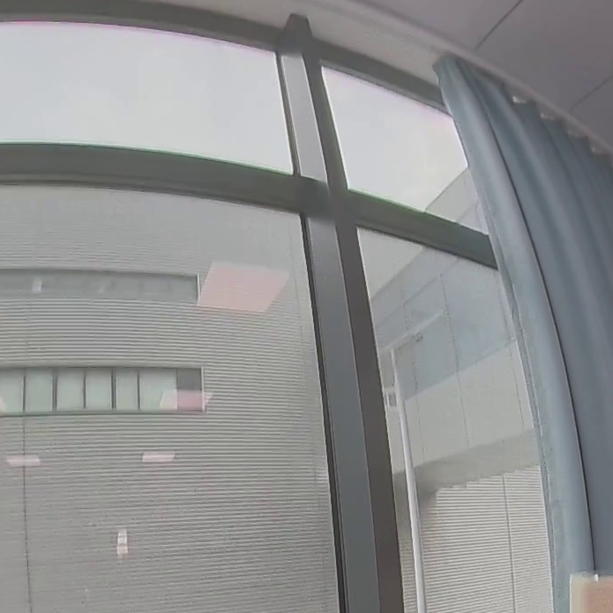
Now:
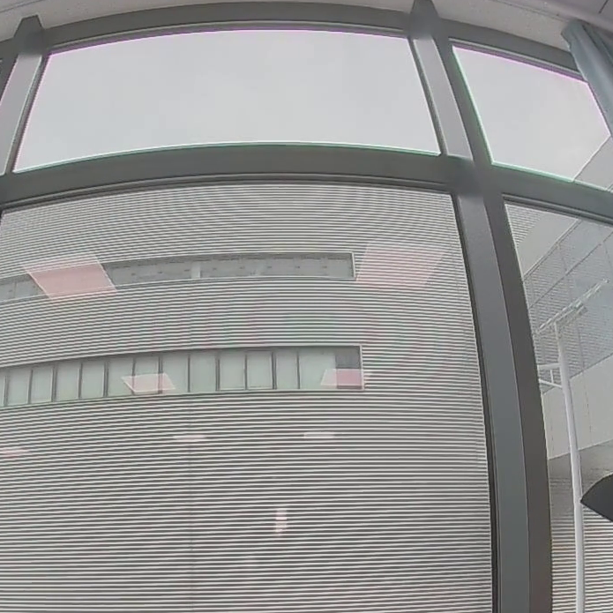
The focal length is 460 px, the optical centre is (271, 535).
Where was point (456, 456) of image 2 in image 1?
[298, 479]
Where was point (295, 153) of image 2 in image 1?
[150, 162]
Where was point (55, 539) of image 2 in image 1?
out of view
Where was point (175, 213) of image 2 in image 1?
[18, 216]
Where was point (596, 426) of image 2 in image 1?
[429, 445]
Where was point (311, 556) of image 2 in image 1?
[153, 585]
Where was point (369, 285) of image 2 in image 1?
[214, 306]
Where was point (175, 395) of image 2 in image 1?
[9, 415]
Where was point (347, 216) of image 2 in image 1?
[198, 231]
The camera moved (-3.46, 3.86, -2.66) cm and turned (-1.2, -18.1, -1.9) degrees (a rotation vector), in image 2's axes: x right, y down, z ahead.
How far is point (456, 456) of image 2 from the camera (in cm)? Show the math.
Same point in image 1: (298, 479)
Lens distortion: too large to triangulate
Depth ≈ 115.6 cm
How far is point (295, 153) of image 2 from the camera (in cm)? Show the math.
Same point in image 1: (150, 162)
Lens distortion: too large to triangulate
Depth ≈ 107.6 cm
